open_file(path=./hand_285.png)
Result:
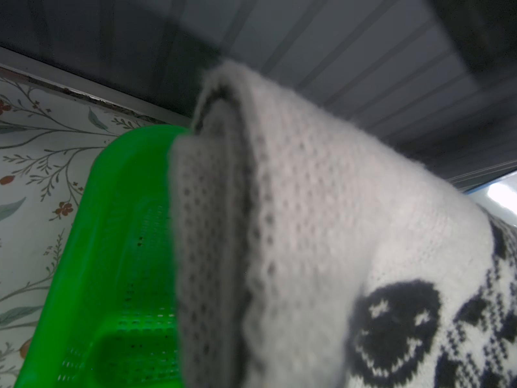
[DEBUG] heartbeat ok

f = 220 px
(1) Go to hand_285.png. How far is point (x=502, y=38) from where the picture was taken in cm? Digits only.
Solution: 24.2
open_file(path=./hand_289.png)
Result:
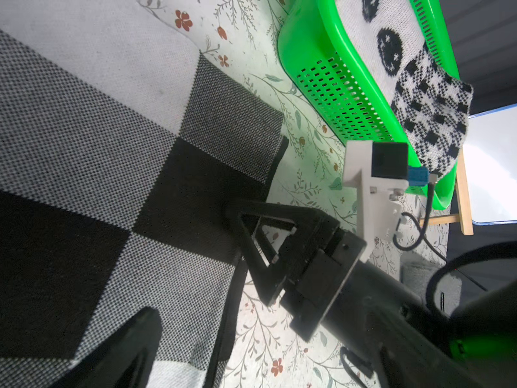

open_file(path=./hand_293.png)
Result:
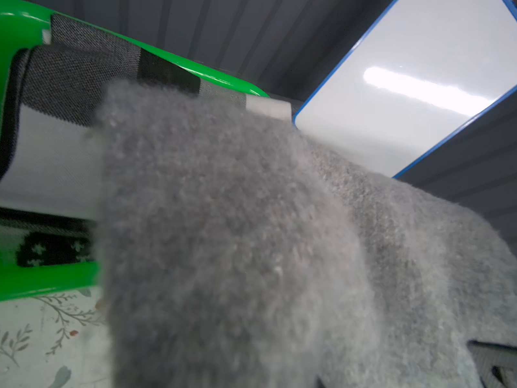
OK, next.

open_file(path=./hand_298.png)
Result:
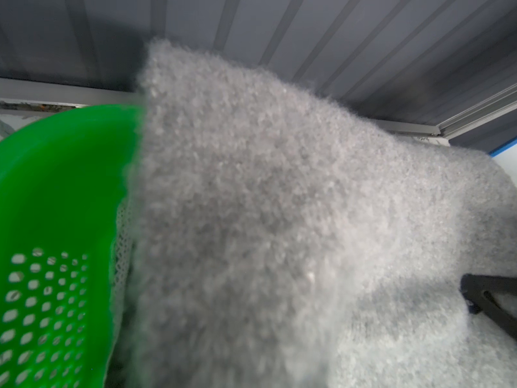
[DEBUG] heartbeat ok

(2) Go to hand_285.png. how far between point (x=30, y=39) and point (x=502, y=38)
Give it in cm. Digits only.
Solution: 52.4
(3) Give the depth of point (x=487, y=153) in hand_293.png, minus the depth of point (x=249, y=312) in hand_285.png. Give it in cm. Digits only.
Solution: 41.8
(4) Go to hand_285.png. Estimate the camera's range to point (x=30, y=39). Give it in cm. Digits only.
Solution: 23.6
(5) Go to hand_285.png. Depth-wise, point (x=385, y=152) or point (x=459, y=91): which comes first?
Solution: point (x=385, y=152)
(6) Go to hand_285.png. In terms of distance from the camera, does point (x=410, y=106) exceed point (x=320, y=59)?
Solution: yep
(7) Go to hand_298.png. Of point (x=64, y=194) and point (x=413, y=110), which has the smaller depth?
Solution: point (x=64, y=194)
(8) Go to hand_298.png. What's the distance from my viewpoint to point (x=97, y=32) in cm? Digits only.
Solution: 18.0
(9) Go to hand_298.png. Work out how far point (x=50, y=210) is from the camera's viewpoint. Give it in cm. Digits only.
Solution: 11.3
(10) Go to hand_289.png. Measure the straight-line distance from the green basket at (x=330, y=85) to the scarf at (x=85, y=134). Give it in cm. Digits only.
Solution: 23.0
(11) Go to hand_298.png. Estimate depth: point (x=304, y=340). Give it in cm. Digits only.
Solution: 6.1
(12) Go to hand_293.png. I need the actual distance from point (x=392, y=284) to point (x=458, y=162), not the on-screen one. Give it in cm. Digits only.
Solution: 56.5
